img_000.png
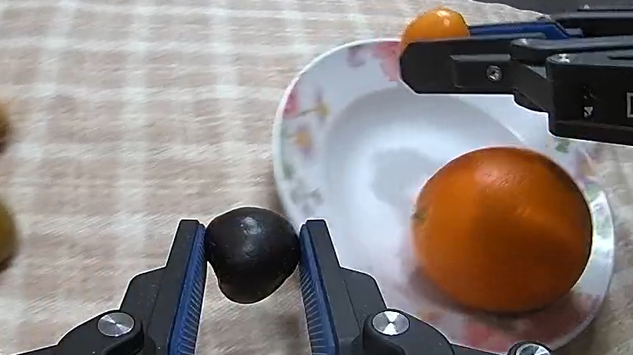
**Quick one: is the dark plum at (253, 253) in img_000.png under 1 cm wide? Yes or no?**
No

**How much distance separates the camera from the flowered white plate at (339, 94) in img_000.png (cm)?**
From the lens, the flowered white plate at (339, 94) in img_000.png is about 22.9 cm away.

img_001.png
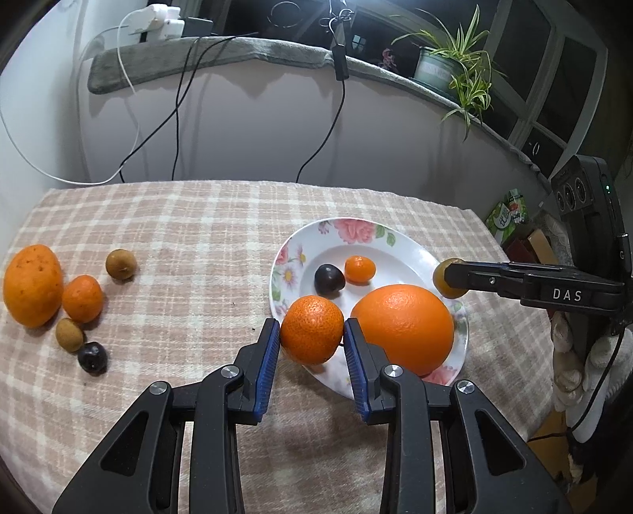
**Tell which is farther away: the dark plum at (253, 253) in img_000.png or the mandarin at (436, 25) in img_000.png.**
Out of the dark plum at (253, 253) in img_000.png and the mandarin at (436, 25) in img_000.png, the one further from the camera is the mandarin.

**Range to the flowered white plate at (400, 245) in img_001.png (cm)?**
The range from the camera to the flowered white plate at (400, 245) in img_001.png is 24.3 cm.

